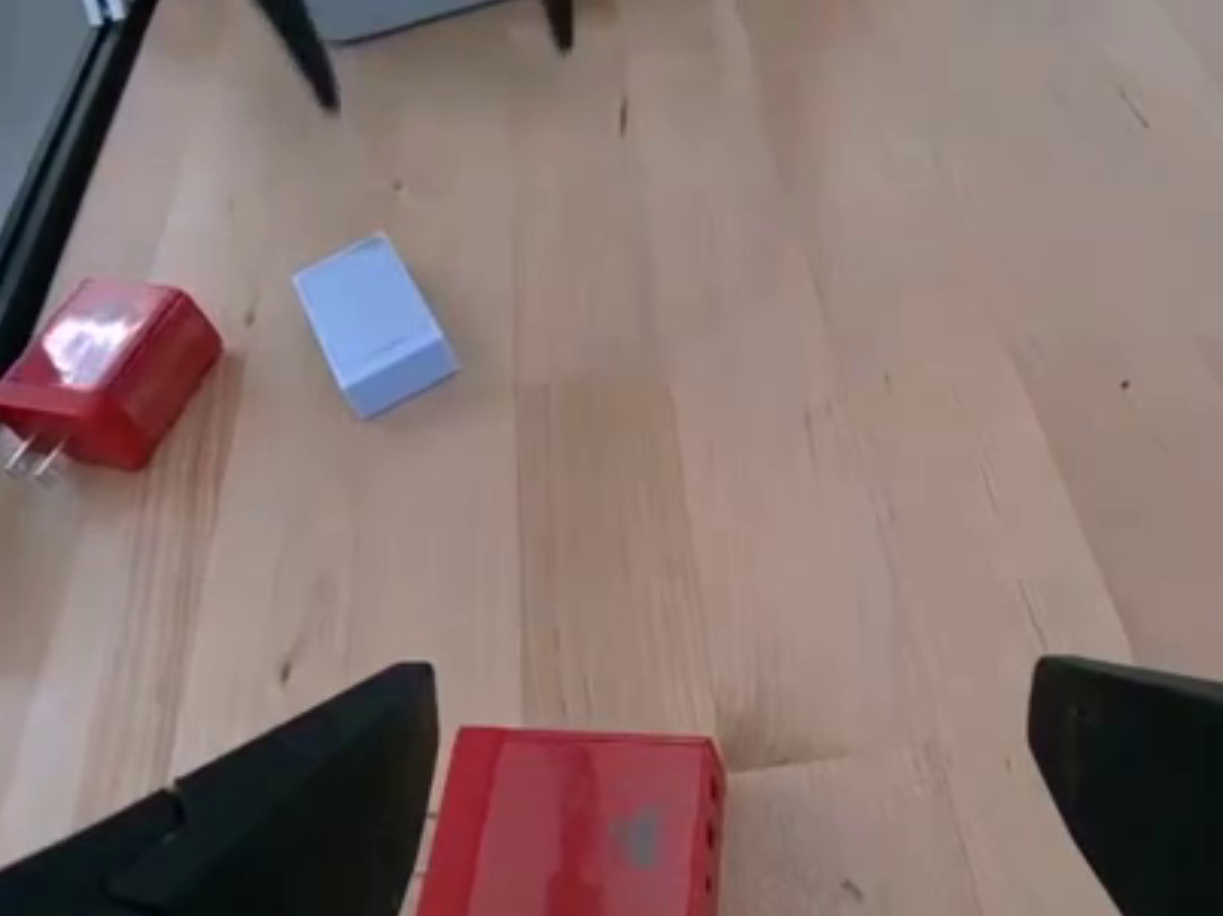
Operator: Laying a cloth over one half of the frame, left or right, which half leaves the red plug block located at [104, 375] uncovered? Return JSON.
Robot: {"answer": "right"}
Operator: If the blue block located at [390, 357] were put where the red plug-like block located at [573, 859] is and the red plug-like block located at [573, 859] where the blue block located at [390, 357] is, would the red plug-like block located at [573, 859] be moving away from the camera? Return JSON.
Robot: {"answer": "yes"}
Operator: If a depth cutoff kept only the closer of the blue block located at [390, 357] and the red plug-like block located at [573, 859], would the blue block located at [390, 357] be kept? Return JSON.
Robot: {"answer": "no"}
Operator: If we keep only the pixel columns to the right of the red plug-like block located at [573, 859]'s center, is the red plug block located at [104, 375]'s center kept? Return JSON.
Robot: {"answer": "no"}
